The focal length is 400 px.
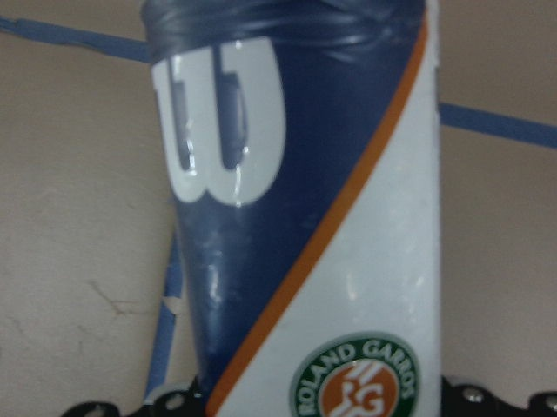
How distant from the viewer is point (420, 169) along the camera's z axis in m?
0.101

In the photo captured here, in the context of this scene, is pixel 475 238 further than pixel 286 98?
Yes

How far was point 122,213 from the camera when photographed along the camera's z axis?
20.6cm

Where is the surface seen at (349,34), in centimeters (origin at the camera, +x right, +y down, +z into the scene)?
(1.5, -4.0, 9.4)

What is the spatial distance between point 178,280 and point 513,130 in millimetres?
175

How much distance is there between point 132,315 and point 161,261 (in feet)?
0.110

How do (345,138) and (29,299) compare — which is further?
(29,299)

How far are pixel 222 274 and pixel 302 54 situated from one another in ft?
0.193

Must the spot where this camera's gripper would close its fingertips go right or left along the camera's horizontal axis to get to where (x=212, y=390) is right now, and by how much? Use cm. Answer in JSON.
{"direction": "left", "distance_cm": 3.0}

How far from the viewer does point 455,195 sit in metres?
0.187

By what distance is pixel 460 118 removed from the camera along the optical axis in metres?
0.184

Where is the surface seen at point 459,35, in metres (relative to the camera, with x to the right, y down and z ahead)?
(0.079, -0.077, 0.181)

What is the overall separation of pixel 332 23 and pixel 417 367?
0.090m

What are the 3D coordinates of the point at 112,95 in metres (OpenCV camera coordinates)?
(-0.086, -0.056, 0.201)

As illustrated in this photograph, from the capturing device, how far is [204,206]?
0.107 m

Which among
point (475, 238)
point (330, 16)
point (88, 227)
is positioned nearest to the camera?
point (330, 16)

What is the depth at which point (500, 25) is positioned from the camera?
7.01 inches

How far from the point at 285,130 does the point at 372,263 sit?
0.039 meters

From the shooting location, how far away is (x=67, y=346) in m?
0.216

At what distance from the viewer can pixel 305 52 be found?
0.094 metres

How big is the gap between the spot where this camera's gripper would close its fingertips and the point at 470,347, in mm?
85

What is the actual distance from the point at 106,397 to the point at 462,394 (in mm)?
187

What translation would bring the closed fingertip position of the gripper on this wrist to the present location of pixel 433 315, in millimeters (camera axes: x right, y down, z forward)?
(34, -27, -41)

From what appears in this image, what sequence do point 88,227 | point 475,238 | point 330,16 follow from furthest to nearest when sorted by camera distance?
point 88,227 → point 475,238 → point 330,16

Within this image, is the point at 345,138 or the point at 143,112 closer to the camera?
the point at 345,138

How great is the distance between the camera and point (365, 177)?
0.097 m

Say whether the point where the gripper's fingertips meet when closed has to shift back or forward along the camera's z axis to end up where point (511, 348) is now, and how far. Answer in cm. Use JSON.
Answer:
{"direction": "forward", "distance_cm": 3.0}
